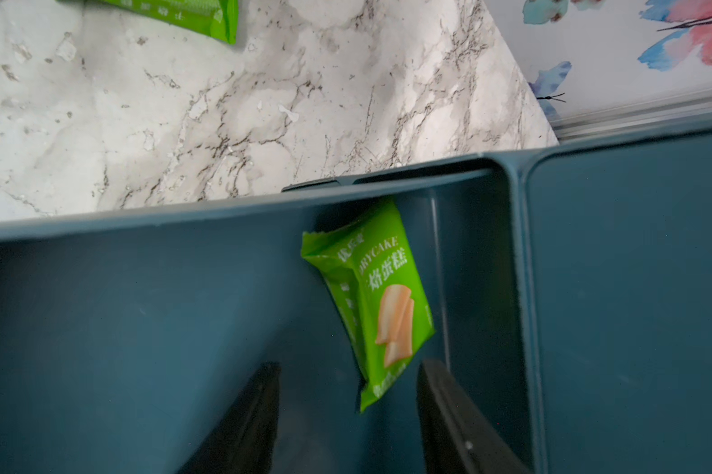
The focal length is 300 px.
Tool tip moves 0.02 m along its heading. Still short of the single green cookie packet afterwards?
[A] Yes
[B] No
A
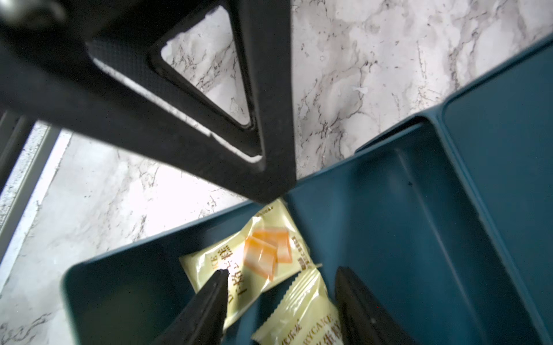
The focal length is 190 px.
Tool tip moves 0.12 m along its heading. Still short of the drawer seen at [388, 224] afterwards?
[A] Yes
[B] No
B
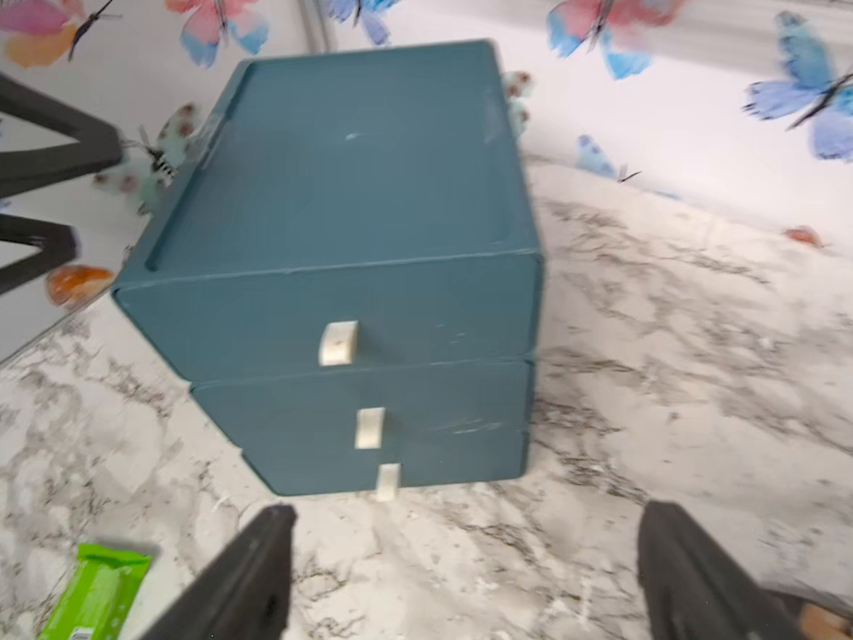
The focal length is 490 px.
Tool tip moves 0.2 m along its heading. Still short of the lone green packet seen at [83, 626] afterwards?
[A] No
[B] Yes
A
